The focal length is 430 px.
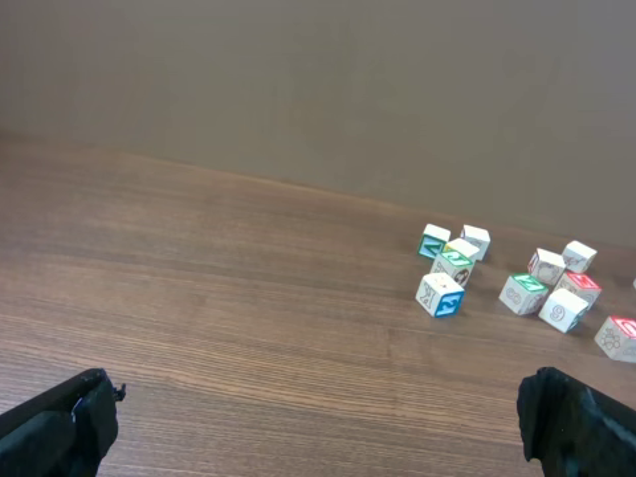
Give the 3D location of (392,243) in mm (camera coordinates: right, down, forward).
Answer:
(91, 6, 524)

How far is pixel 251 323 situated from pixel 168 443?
119 millimetres

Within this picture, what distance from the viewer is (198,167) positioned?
2.003 ft

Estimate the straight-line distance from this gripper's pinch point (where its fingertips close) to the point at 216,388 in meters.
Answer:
0.225

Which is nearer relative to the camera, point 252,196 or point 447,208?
point 252,196

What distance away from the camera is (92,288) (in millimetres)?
362

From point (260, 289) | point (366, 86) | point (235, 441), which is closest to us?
point (235, 441)

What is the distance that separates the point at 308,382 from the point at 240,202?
0.289 m

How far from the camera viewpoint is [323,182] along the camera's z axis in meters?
0.625

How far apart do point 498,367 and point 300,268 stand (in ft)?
0.678

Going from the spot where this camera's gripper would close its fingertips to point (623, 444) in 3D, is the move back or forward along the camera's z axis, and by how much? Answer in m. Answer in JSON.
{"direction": "back", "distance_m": 0.029}

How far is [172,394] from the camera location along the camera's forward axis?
0.287 metres

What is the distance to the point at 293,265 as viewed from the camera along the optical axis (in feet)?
1.462

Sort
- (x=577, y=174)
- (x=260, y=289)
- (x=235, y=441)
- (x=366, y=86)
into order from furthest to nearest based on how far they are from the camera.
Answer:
(x=577, y=174) > (x=366, y=86) > (x=260, y=289) > (x=235, y=441)

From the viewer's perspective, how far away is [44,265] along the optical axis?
374mm

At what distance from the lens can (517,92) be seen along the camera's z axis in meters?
0.549

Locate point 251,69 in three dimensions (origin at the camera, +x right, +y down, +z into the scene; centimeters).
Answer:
(-8.6, -21.7, 55.3)

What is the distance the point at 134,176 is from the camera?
0.554 meters

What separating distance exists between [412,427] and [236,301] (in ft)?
0.582

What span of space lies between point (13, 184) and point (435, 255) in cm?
48.6

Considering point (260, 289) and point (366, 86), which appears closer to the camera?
point (260, 289)

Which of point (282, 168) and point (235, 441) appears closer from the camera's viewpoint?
point (235, 441)

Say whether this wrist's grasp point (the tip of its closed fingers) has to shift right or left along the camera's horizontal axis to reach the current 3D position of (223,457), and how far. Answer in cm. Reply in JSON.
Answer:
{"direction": "left", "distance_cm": 5.7}

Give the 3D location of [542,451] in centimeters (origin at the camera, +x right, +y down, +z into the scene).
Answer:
(4.9, 4.6, 9.2)

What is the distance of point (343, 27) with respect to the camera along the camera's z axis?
522mm

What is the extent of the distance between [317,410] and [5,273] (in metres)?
0.280

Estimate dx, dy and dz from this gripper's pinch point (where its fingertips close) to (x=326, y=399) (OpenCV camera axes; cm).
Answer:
(0.6, 8.1, 21.1)
